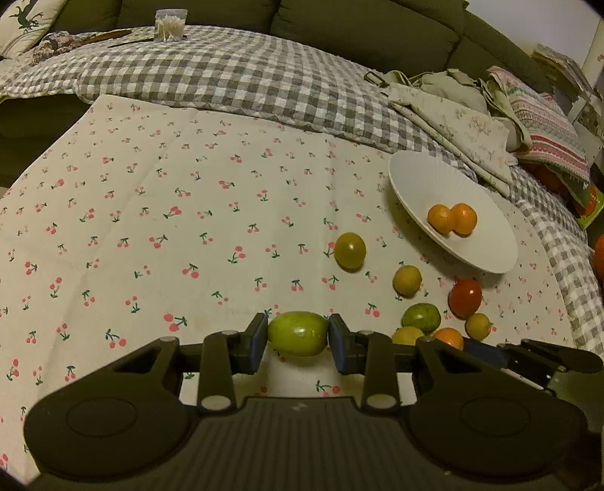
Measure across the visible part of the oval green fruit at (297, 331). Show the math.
Real span ≈ 2.4 cm
Edge pixels: (297, 311), (297, 356)
Span in the image = 356 - 311 = 45 px
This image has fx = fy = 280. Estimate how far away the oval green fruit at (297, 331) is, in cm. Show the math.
Distance from the camera = focal length * real span / span in the image = 280 * 2.4 / 45 = 14.9 cm
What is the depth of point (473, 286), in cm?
23.7
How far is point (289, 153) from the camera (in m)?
0.341
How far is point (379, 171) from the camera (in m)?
0.369
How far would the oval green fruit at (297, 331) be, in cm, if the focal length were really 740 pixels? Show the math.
Distance from the camera = focal length * real span / span in the image = 740 * 2.4 / 45 = 39.5 cm
